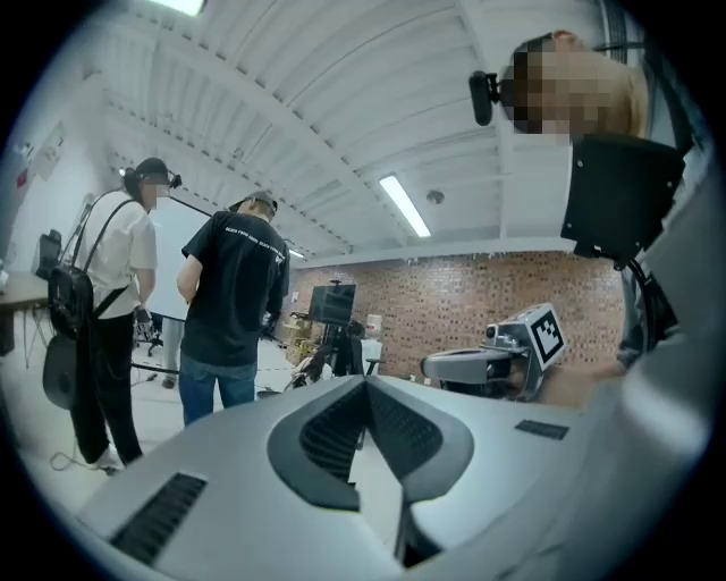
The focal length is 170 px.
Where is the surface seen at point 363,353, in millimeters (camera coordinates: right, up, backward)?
(-53, -1455, -3533)

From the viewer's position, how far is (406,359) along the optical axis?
3.68 meters

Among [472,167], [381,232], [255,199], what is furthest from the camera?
[381,232]

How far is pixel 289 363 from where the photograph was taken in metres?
4.22

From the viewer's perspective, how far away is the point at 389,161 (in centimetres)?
235.8

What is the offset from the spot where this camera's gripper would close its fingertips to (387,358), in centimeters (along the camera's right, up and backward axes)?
(50.8, -169.7, -383.9)

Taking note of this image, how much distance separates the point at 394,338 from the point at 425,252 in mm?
2257

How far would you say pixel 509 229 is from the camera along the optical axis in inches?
122.47

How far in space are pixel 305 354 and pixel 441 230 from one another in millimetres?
4776

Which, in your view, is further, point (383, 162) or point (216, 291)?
point (383, 162)

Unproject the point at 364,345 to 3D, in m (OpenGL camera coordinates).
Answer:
(-0.029, -1.312, -3.640)

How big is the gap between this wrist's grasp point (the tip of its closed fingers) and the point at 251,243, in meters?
0.96

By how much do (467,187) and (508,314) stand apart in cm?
250.4

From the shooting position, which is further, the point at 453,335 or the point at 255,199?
the point at 453,335

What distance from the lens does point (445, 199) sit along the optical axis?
2.92 meters

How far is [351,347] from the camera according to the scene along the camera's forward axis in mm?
2053

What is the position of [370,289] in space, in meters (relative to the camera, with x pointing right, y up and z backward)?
(0.121, -0.114, -4.748)

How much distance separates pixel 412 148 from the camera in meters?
2.05

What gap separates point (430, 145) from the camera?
6.382 feet

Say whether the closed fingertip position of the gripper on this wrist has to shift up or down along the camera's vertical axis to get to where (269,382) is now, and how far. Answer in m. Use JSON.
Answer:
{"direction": "down", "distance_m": 1.796}

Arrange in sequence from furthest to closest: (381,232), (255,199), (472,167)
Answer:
(381,232) > (472,167) > (255,199)

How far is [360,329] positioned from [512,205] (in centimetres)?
362.0

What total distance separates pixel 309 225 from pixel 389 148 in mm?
2970

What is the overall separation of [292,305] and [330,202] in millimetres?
4683

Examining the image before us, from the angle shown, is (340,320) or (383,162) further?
(340,320)

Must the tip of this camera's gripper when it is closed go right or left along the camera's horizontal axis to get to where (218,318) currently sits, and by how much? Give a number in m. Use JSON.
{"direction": "left", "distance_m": 0.749}

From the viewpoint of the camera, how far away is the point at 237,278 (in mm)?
758
